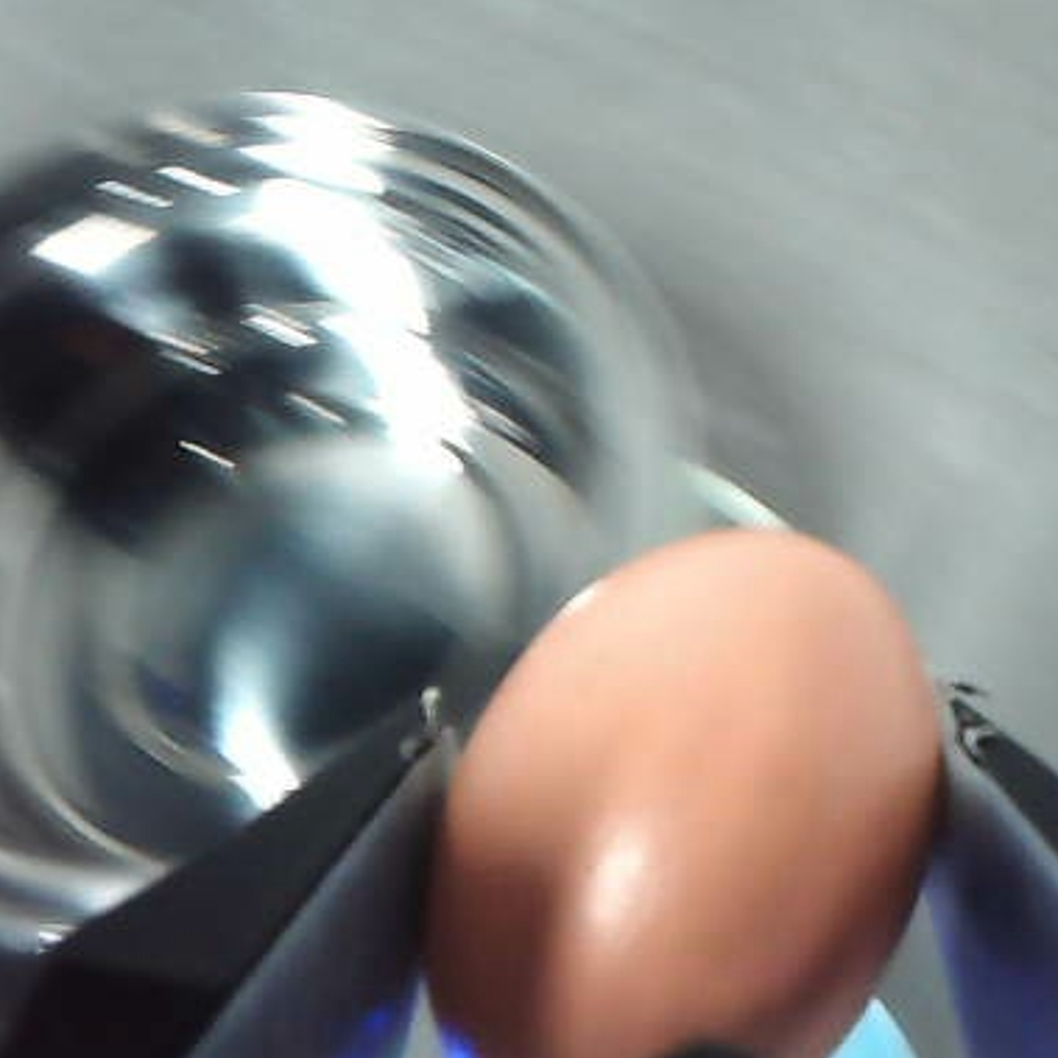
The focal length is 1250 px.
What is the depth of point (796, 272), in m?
0.501
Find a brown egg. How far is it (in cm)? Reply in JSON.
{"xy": [693, 813], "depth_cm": 9.8}
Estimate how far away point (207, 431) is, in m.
0.398
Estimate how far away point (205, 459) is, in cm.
40.3
